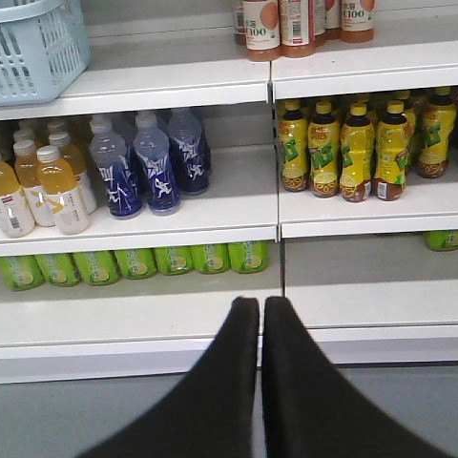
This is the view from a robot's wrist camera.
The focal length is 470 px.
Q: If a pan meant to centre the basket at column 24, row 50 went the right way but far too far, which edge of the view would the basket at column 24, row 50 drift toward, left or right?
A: right
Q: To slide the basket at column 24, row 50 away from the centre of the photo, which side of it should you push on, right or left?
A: right
